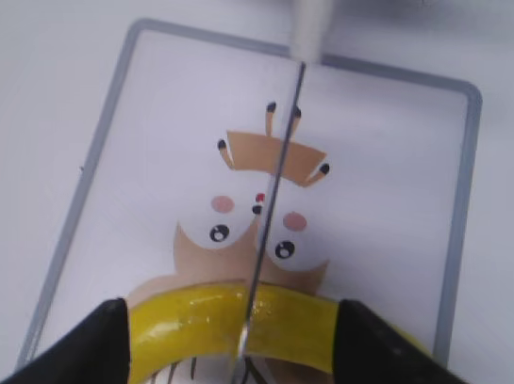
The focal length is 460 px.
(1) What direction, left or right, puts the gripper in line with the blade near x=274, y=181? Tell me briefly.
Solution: Hmm, right.
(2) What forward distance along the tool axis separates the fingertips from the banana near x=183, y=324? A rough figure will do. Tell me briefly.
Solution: About 9 centimetres.
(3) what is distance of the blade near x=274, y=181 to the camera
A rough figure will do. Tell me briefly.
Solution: 26 centimetres.
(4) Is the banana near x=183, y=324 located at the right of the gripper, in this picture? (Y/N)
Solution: N.
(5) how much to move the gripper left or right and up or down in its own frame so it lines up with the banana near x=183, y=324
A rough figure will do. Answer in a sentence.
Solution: Move 2 centimetres to the left and 5 centimetres down.
